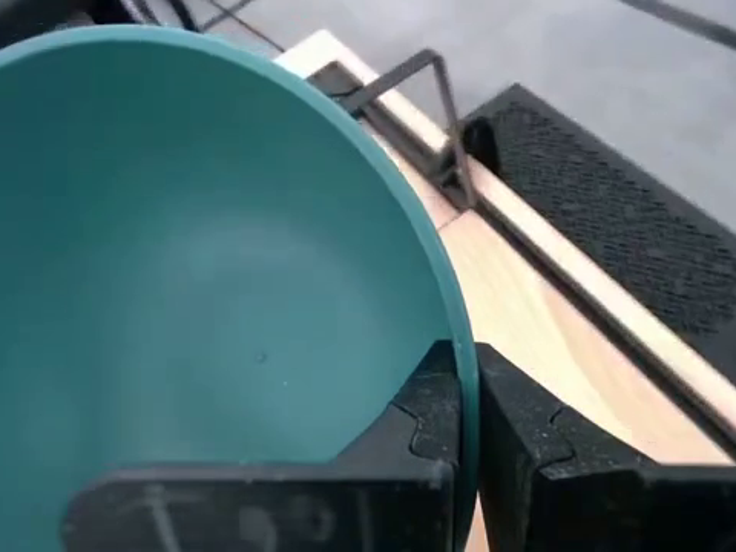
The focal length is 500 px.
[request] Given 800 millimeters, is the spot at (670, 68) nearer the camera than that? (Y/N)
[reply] N
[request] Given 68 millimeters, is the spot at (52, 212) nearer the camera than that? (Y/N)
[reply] N
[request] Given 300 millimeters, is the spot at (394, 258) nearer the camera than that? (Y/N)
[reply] Y
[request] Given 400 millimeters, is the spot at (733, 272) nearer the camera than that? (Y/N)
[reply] N
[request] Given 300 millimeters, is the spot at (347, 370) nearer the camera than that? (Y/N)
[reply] Y
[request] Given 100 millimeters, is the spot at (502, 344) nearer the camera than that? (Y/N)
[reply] N
